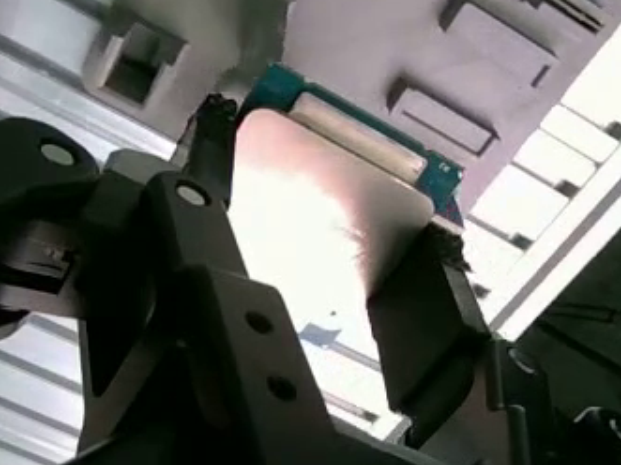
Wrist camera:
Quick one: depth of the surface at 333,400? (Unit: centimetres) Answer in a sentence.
Looking through the camera, the surface at 333,400 is about 49.9 centimetres away.
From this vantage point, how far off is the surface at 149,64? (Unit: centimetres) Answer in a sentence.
The z-distance from the camera to the surface at 149,64 is 36.5 centimetres.
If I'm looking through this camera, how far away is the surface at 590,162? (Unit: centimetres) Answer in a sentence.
From the viewpoint of this photo, the surface at 590,162 is 41.4 centimetres away.
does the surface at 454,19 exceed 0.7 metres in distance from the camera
Nope.
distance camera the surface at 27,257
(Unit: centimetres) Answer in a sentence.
The surface at 27,257 sits 10.1 centimetres from the camera.
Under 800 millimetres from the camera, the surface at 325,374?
Yep.
